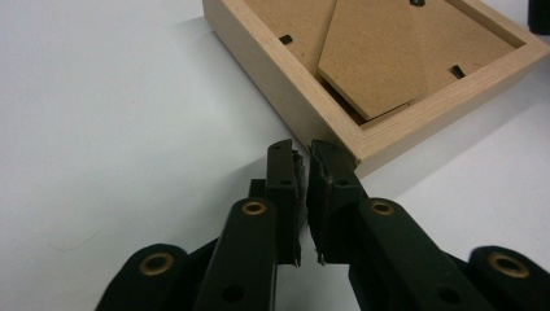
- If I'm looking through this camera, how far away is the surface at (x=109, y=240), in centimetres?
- Approximately 10.0cm.
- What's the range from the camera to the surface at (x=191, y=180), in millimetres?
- Depth: 114mm.
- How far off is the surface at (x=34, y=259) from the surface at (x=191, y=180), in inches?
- Straight line: 2.3in.
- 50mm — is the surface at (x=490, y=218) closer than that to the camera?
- No
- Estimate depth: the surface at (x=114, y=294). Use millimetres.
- 49mm or so.
